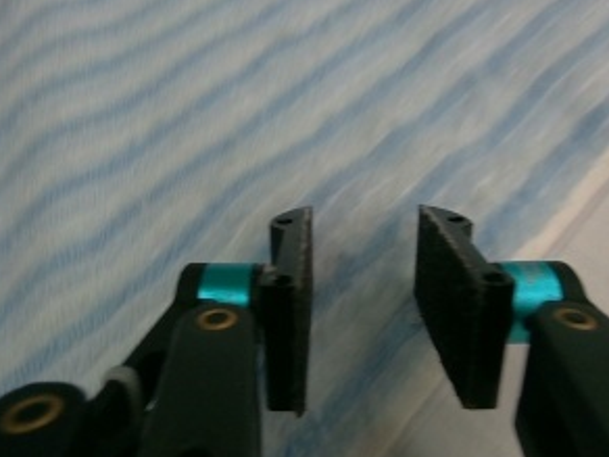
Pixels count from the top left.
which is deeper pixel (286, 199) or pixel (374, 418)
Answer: Pixel (286, 199)
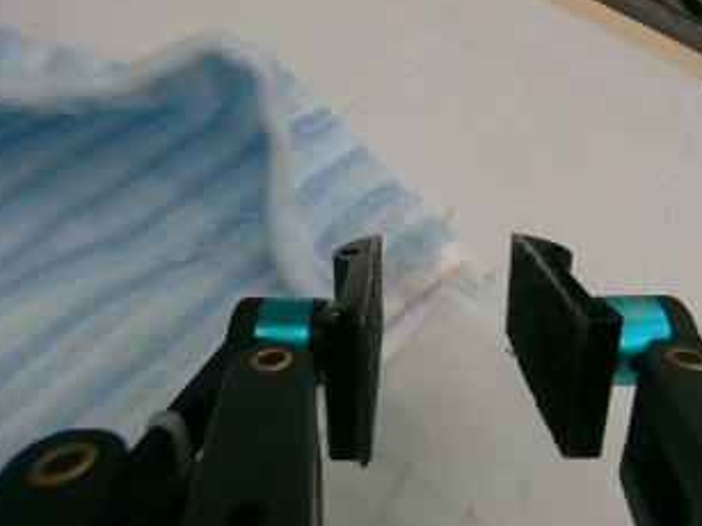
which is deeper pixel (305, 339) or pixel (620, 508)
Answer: Pixel (620, 508)
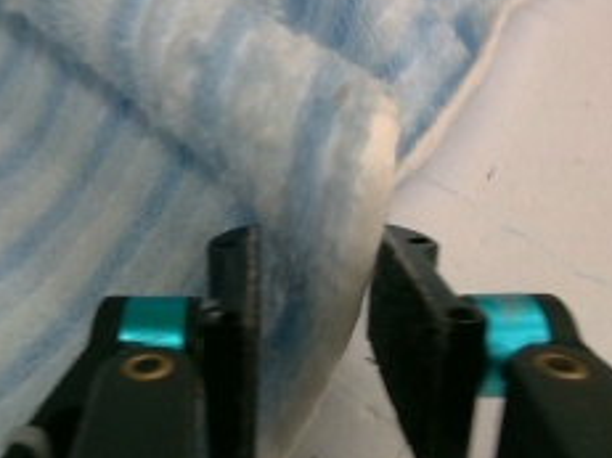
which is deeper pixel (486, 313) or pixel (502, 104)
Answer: Pixel (502, 104)
